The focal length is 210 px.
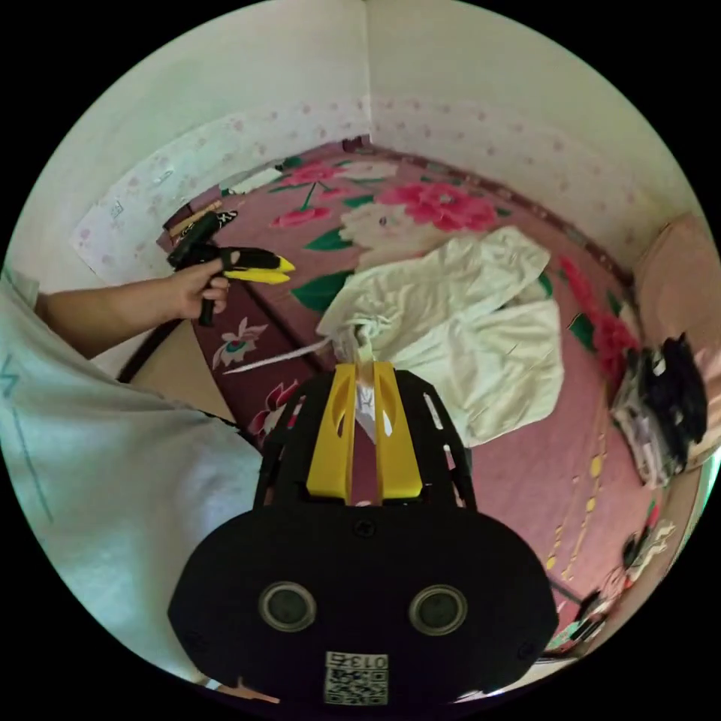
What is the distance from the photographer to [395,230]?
81.6cm

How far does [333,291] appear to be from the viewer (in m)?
0.664

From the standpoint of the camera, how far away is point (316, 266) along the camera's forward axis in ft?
2.388

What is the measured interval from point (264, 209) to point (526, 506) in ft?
5.971

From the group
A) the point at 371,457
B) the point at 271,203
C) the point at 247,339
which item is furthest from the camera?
the point at 271,203

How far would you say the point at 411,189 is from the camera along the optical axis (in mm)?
1028

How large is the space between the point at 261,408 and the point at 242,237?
958 millimetres

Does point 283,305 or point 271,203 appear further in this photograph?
point 271,203

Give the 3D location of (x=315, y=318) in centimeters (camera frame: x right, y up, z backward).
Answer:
(-14.7, 14.7, -62.0)

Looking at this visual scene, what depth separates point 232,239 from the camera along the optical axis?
2.934 ft

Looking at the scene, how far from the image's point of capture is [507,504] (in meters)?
0.384

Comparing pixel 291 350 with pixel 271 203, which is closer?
pixel 291 350

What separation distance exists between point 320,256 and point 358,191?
0.721m

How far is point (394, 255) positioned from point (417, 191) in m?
0.749

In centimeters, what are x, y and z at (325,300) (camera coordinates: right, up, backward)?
(-12.2, 21.6, -65.0)

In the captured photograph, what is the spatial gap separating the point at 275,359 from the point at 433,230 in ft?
2.861

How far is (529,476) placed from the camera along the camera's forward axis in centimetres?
40.8

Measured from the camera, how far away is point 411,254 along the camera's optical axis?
736 millimetres

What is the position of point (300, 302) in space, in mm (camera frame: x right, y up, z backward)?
(-205, 212, -651)

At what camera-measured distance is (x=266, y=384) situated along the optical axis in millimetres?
539

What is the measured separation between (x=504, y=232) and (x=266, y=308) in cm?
117.4

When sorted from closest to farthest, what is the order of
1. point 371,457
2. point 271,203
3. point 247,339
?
point 371,457 → point 247,339 → point 271,203
